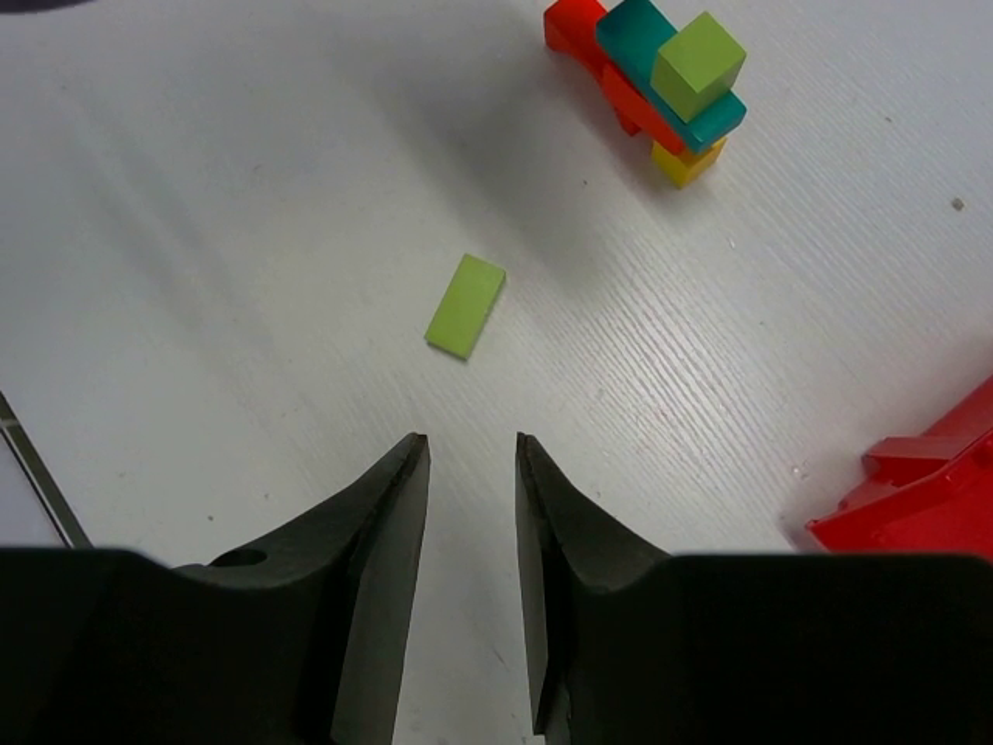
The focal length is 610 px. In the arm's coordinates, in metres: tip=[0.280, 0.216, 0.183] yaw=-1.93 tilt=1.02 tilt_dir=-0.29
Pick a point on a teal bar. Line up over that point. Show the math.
Teal bar: at (632, 31)
Where the gripper would land: (523, 456)
Offset right in the image ≈ 0.054 m
Offset up in the image ≈ 0.187 m
Image right, in the arm's axes = (cos(yaw), sin(yaw)) = (cos(-1.93), sin(-1.93)) = (-0.352, -0.936)
Image up, in the arm's axes = (-sin(yaw), cos(yaw)) = (0.936, -0.352)
Move = offset right × image right + offset up × image up = 0.054 × (-0.352, -0.936) + 0.187 × (0.936, -0.352) = (0.156, -0.116) m
New position = tip + move = (0.280, 0.216) + (0.156, -0.116) = (0.436, 0.100) m
Length of the move = √(0.156² + (-0.116)²) = 0.194 m
Already lined up (within 0.02 m)? 0.194 ≥ 0.02, so no
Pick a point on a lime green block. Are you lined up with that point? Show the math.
Lime green block: at (474, 287)
Where the gripper would land: (523, 456)
Offset right in the image ≈ -0.025 m
Offset up in the image ≈ 0.087 m
Image right, in the arm's axes = (cos(yaw), sin(yaw)) = (cos(-1.93), sin(-1.93)) = (-0.352, -0.936)
Image up, in the arm's axes = (-sin(yaw), cos(yaw)) = (0.936, -0.352)
Move = offset right × image right + offset up × image up = -0.025 × (-0.352, -0.936) + 0.087 × (0.936, -0.352) = (0.090, -0.007) m
New position = tip + move = (0.280, 0.216) + (0.090, -0.007) = (0.370, 0.209) m
Length of the move = √(0.090² + (-0.007)²) = 0.090 m
Lined up (within 0.02 m)? 0.090 ≥ 0.02, so no
